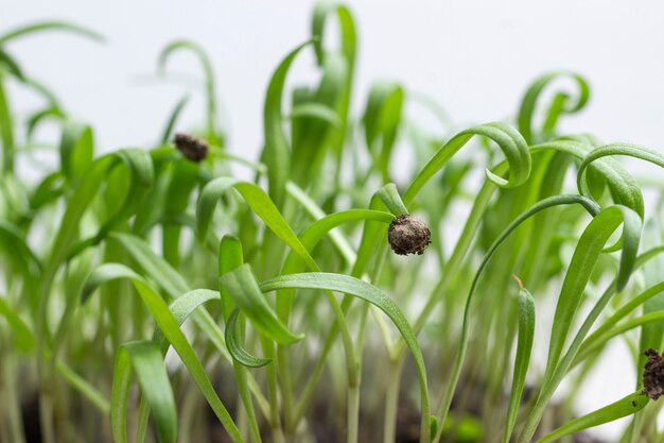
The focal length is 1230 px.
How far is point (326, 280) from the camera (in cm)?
10.7
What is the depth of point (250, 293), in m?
0.10
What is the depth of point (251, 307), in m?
0.10
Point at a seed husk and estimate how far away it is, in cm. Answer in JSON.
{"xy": [408, 235], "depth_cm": 10.3}
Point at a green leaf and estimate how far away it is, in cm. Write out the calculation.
Position in the image: (587, 268)
Edge pixels: (546, 365), (627, 208)
Apparent span = √((627 - 546)² + (365 - 208)²) = 177 px
Actual span ≈ 1.6 cm
Depth = focal length · actual span / apparent span = 1230 · 1.6 / 177 = 11.1 cm
